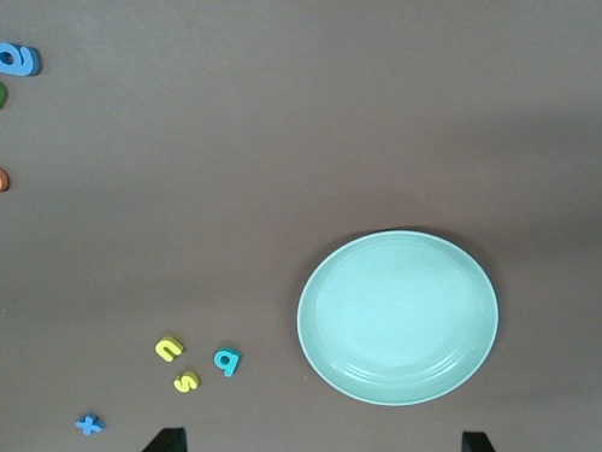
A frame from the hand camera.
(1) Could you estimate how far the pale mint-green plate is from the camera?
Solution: about 47.9 centimeters
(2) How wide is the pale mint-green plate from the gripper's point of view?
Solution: about 19.7 centimeters
